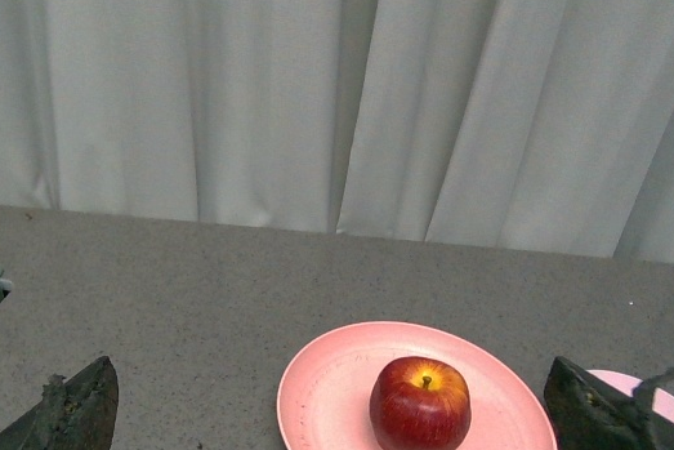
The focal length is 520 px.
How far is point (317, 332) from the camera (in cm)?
55.7
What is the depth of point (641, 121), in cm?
62.4
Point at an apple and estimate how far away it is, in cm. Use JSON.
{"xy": [418, 404], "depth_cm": 37.7}
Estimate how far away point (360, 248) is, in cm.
71.9
